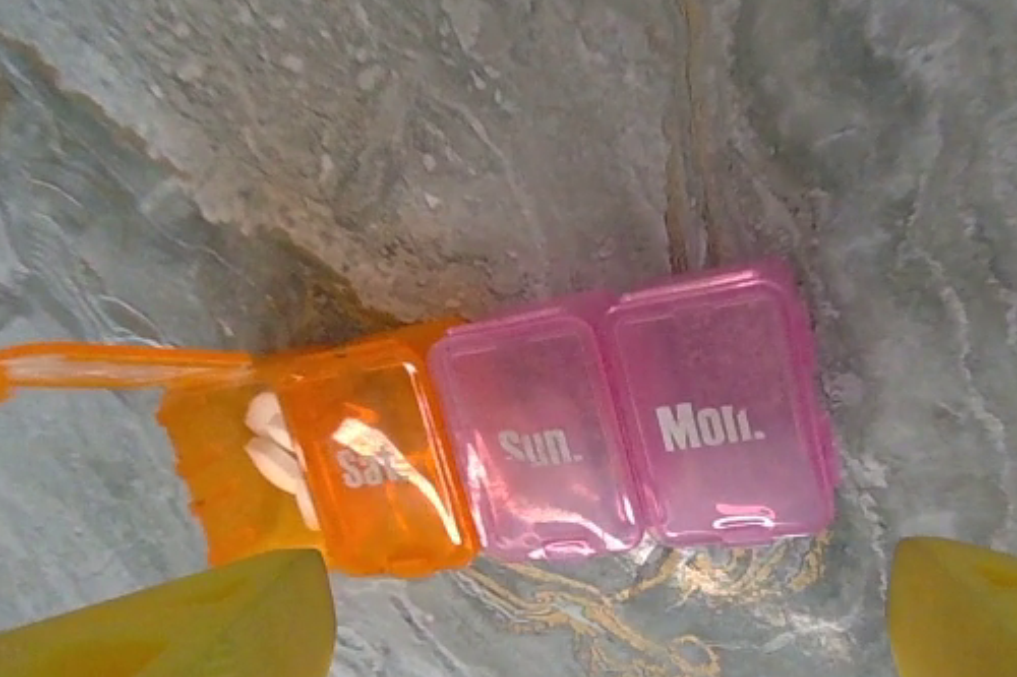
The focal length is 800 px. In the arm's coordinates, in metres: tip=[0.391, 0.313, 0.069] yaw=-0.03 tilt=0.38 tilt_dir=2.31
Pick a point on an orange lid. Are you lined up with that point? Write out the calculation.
Orange lid: at (70, 373)
Spot straight below the gripper: (656, 487)
Error right in the image ≈ -0.080 m
Error up in the image ≈ 0.021 m
Image right, in the arm's axes = (cos(yaw), sin(yaw)) = (cos(-0.03), sin(-0.03)) = (1.000, -0.030)
Image up, in the arm's axes = (-sin(yaw), cos(yaw)) = (0.030, 1.000)
Move = error right × image right + error up × image up = -0.080 × (1.000, -0.030) + 0.021 × (0.030, 1.000) = (-0.079, 0.023) m
Target = tip + move = (0.391, 0.313) + (-0.079, 0.023) = (0.312, 0.336) m
Distance to move = √((-0.079)² + 0.023²) = 0.082 m
Lined up (within 0.02 m)? 0.082 ≥ 0.02, so no
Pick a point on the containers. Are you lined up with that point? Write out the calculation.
Containers: at (558, 440)
Spot straight below the gripper: (656, 487)
Error right in the image ≈ -0.014 m
Error up in the image ≈ 0.007 m
Image right, in the arm's axes = (cos(yaw), sin(yaw)) = (cos(-0.03), sin(-0.03)) = (1.000, -0.030)
Image up, in the arm's axes = (-sin(yaw), cos(yaw)) = (0.030, 1.000)
Move = error right × image right + error up × image up = -0.014 × (1.000, -0.030) + 0.007 × (0.030, 1.000) = (-0.014, 0.007) m
Target = tip + move = (0.391, 0.313) + (-0.014, 0.007) = (0.377, 0.320) m
Distance to move = √((-0.014)² + 0.007²) = 0.016 m
Lined up (within 0.02 m)? 0.016 < 0.02, so yes
